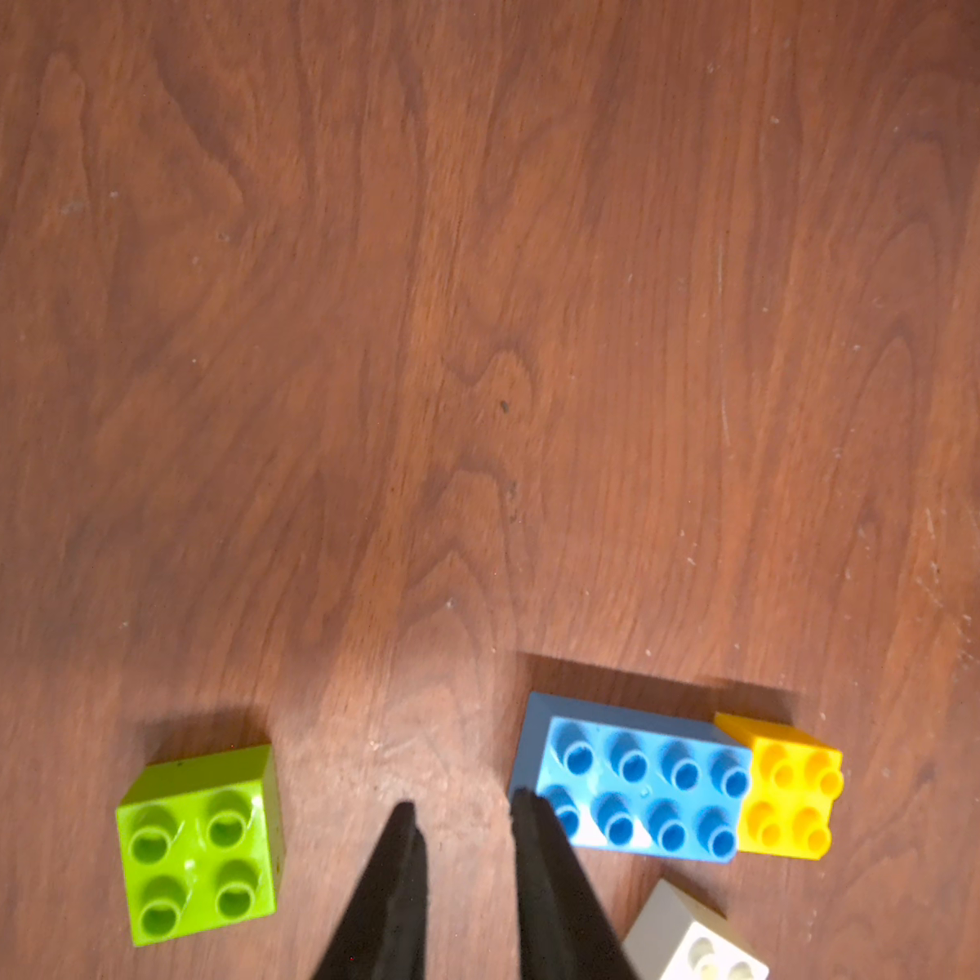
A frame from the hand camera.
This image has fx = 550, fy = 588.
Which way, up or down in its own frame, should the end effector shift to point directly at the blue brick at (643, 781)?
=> down
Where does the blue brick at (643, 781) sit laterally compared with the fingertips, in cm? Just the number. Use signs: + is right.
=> +4.3
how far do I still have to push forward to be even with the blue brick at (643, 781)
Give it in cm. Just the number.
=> 3.6
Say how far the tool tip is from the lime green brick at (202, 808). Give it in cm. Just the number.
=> 7.3
